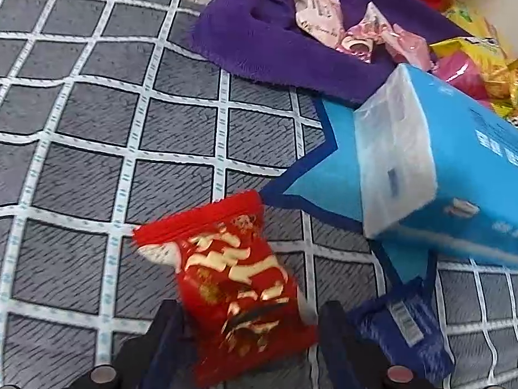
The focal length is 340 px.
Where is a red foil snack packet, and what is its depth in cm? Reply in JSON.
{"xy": [236, 291], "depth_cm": 11.6}
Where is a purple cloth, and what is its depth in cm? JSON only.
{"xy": [246, 31], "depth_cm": 16.1}
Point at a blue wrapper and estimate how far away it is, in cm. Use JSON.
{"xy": [397, 321], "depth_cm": 14.0}
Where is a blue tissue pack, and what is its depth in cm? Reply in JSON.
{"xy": [450, 177], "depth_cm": 12.7}
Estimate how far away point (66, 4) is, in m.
0.168
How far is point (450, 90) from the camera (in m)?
0.154
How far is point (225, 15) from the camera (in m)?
0.165
